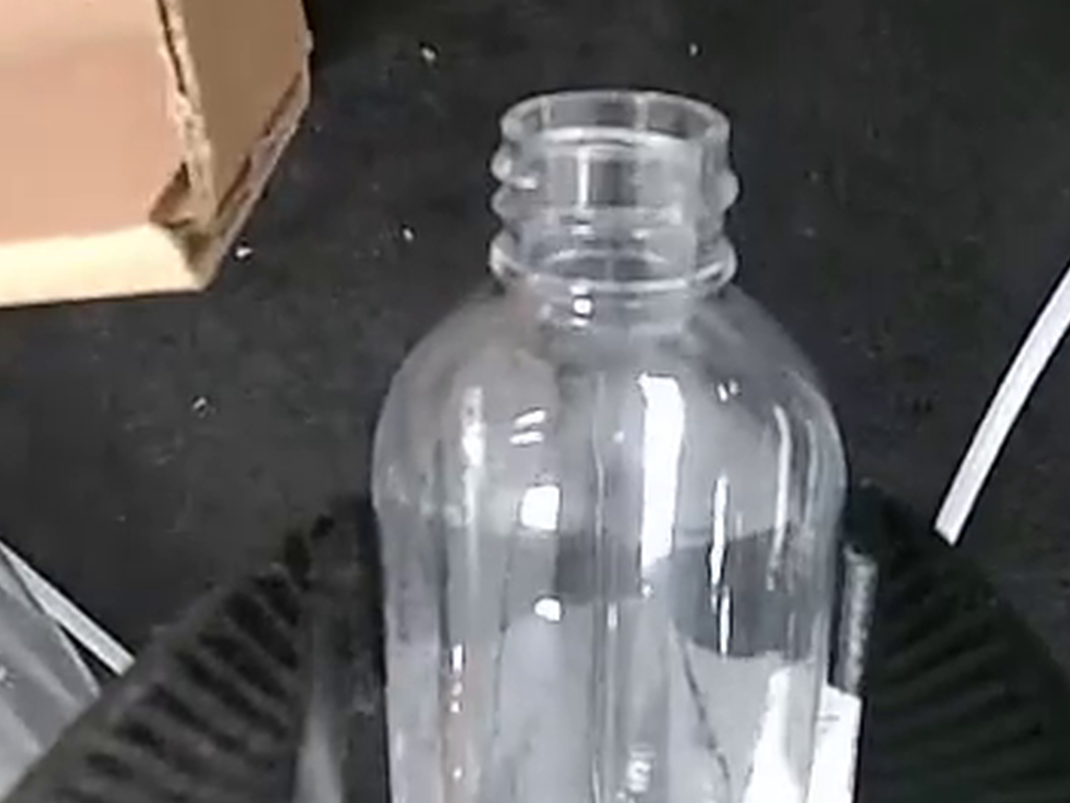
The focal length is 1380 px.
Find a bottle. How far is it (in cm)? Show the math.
Location: (612, 454)
Edges: (387, 596), (834, 596)
Size in pixels = 834 - 387 = 447 px
Actual size ≈ 4.0 cm
Depth = focal length × actual size / size in pixels = 1380 × 4.0 / 447 = 12.3 cm
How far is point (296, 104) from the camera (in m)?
0.150
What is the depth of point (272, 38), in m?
0.139
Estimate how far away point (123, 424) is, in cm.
18.5
